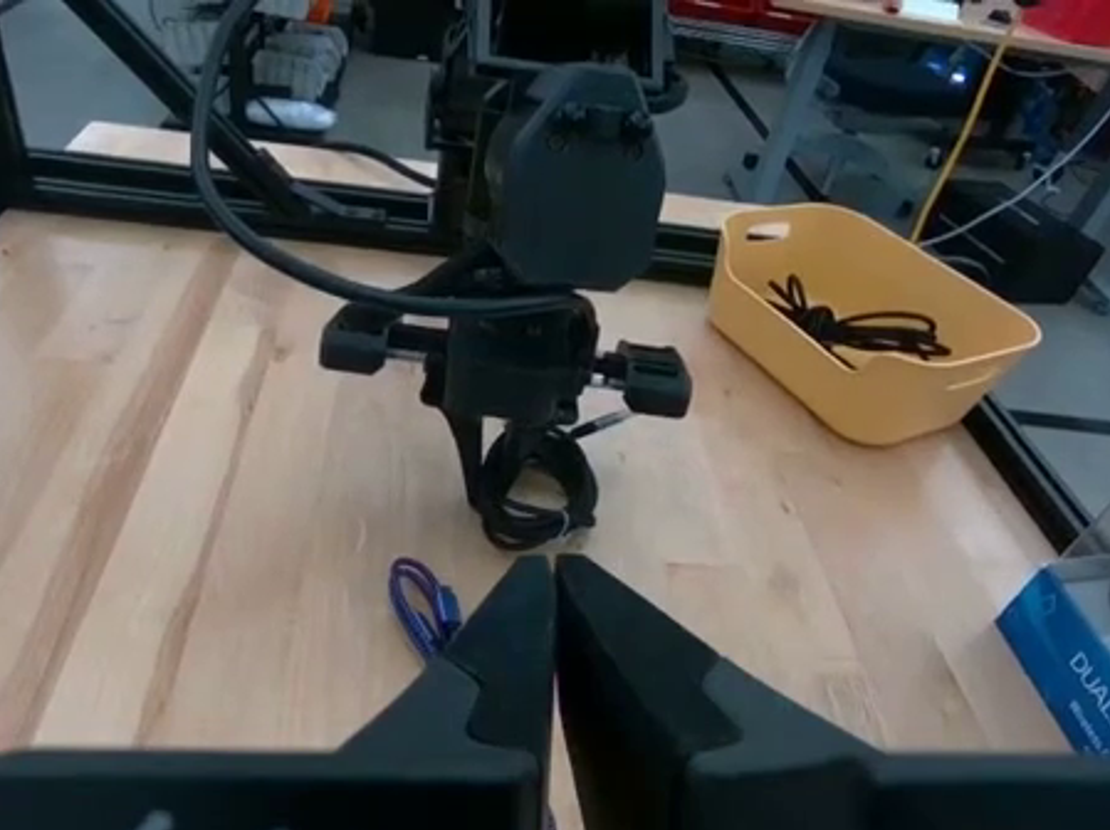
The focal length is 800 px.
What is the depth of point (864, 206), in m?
2.942
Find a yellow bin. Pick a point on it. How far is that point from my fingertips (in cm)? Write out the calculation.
Where the fingertips would meet: at (549, 581), depth ≈ 10.9 cm
Yellow bin: at (893, 398), depth ≈ 48.8 cm
Ahead = object depth − fingertip depth = 48.8 − 10.9 = 37.9 cm
Right of the fingertips ≈ 25.0 cm
Down from the fingertips ≈ -4.8 cm
Distance = √(ahead² + right² + down²) = √(37.9² + 25.0² + (-4.8)²) = 45.7 cm
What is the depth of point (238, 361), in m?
0.496
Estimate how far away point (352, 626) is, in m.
0.362
